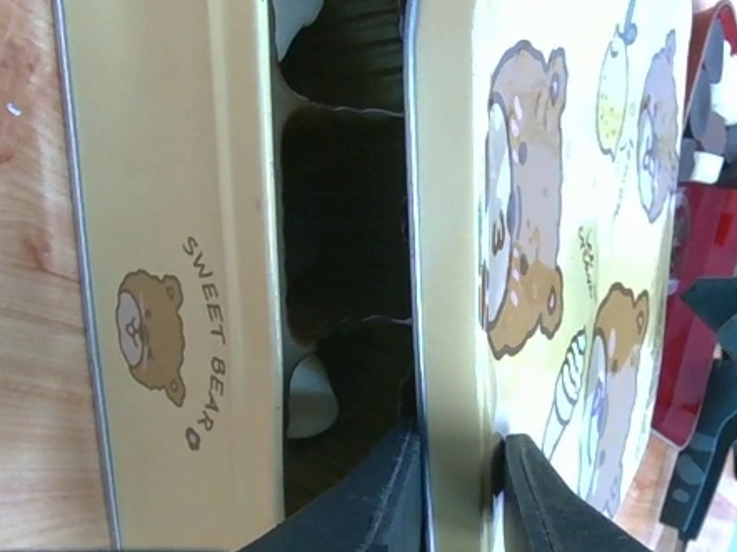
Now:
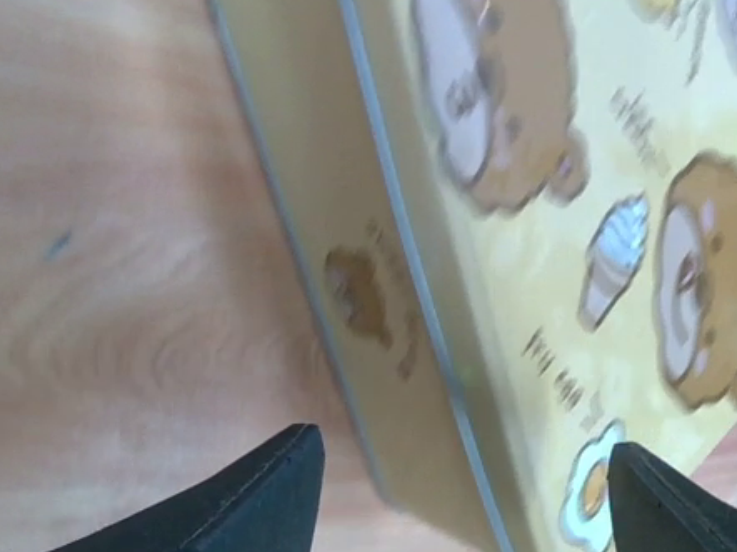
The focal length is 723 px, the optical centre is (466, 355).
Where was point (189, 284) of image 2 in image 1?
out of view
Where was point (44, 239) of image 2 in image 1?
out of view
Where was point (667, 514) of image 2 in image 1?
on the gripper
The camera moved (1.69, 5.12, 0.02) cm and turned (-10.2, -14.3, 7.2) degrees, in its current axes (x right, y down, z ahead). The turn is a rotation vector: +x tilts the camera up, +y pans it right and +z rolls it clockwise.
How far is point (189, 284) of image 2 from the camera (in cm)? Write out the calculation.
Same point in image 1: out of view, so can't triangulate
Depth ≈ 17.5 cm
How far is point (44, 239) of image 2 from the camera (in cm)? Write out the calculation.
Same point in image 1: out of view, so can't triangulate
Depth ≈ 15.1 cm
